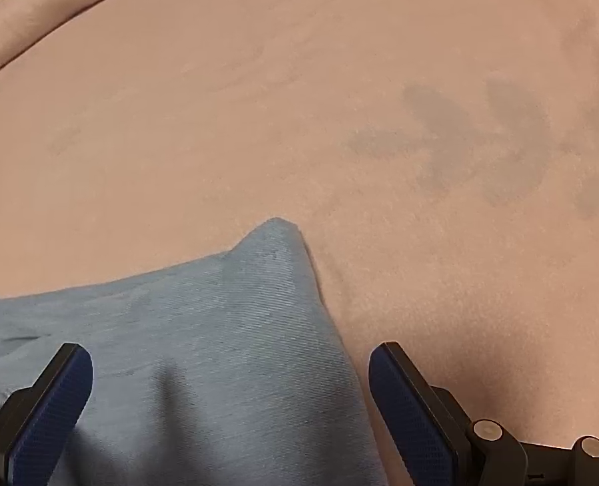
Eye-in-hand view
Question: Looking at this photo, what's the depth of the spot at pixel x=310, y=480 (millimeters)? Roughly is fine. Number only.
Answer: 125

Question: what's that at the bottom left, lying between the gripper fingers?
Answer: a piece of blue-grey cloth

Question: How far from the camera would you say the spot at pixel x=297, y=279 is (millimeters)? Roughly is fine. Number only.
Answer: 165

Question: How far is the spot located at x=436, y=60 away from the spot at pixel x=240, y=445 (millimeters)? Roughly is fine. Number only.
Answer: 237

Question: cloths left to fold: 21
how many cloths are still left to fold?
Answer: there are 21 cloths left to fold.

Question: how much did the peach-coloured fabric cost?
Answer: i can't tell what it cost just from a photo.

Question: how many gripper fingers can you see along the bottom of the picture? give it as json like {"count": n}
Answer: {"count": 2}

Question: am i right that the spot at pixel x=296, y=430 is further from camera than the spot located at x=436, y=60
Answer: No

